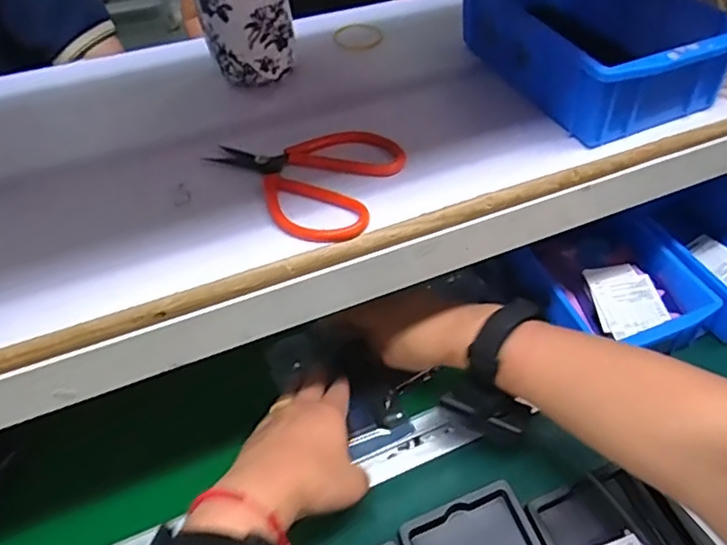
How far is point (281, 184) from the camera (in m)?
0.375
